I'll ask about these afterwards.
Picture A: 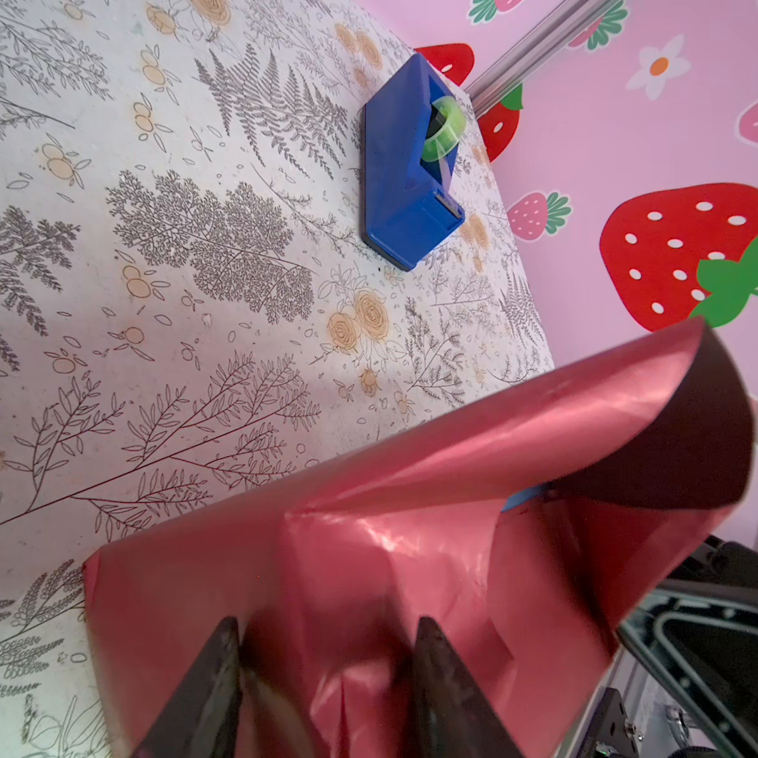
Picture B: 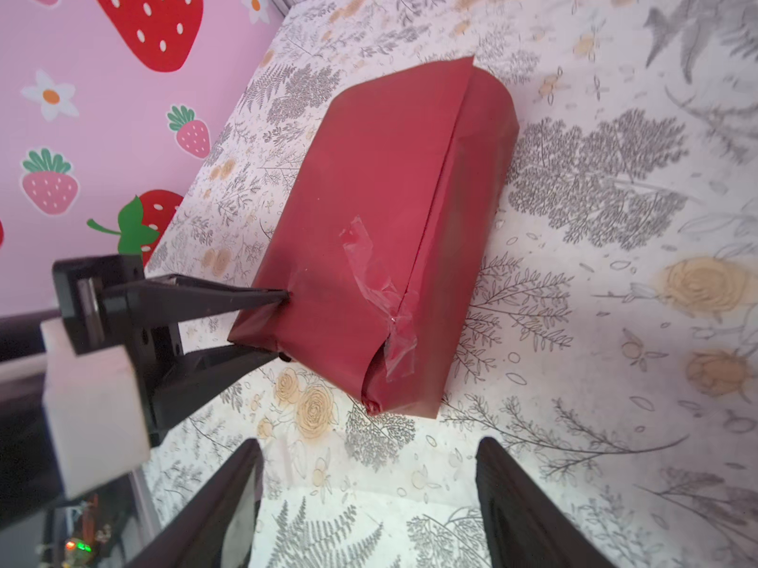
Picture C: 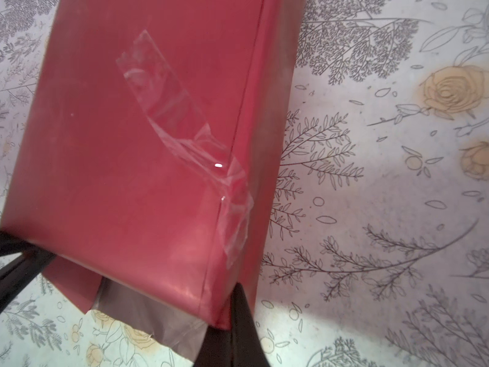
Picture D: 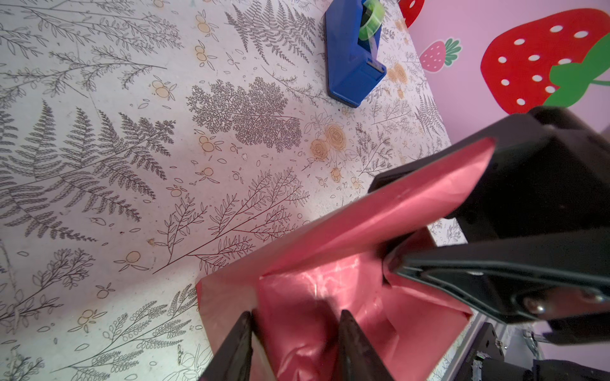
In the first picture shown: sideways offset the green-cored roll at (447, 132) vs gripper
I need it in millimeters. 103 mm right
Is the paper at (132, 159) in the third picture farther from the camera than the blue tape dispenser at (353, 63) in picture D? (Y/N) N
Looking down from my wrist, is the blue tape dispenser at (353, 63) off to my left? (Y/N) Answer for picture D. N
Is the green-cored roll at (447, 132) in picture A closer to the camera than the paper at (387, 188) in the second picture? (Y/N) N
